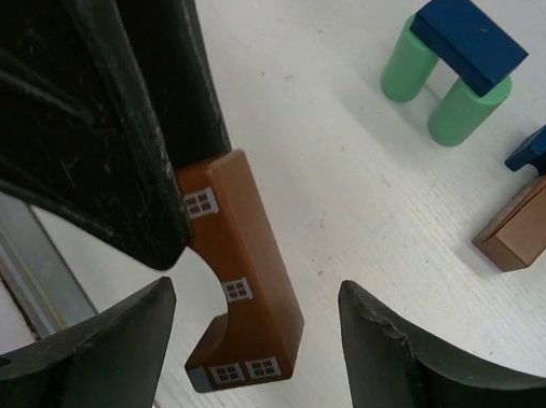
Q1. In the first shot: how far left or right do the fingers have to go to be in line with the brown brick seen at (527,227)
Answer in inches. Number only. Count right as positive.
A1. 6.3

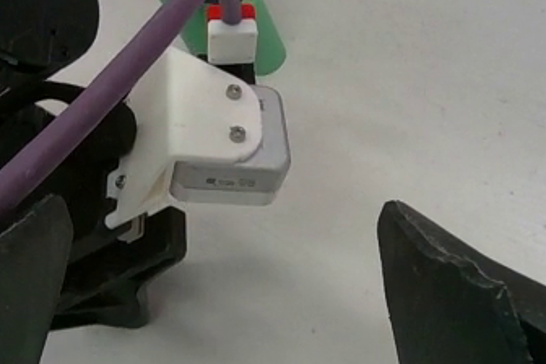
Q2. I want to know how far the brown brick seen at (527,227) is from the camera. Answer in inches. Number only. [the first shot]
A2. 10.1

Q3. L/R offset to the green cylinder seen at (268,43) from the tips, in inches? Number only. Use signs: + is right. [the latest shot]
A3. 0.7

